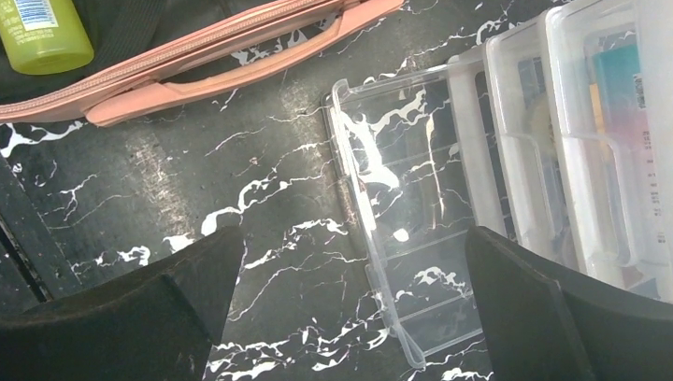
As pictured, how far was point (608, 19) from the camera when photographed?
0.680 feet

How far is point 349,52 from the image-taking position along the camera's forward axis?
0.351 meters

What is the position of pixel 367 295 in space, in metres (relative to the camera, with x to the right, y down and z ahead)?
(0.029, 0.097, 0.376)

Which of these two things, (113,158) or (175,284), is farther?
(113,158)

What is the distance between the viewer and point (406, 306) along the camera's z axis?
38.4cm

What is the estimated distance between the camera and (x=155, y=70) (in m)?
0.225

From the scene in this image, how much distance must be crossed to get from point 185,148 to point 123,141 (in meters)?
0.046

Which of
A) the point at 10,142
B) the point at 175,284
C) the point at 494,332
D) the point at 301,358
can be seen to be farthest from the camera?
the point at 301,358

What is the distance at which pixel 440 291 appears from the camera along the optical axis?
0.389m

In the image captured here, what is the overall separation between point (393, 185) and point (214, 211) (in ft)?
0.518

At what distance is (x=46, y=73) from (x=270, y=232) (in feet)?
0.654

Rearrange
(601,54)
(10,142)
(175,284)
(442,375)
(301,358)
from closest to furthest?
(175,284)
(601,54)
(10,142)
(301,358)
(442,375)

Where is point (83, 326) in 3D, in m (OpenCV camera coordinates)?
(-0.040, 0.022, 0.067)

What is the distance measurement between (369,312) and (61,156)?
285 mm

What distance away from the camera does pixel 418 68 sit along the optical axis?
14.32 inches

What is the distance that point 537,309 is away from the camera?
0.088m

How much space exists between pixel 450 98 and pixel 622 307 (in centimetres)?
32.6

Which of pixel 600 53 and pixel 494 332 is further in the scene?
pixel 600 53

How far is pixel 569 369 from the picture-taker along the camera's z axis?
7.5 centimetres

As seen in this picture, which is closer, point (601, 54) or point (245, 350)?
point (601, 54)

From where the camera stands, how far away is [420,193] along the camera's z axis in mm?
375

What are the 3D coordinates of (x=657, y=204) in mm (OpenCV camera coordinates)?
(170, 8, 203)

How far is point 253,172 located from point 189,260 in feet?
0.797
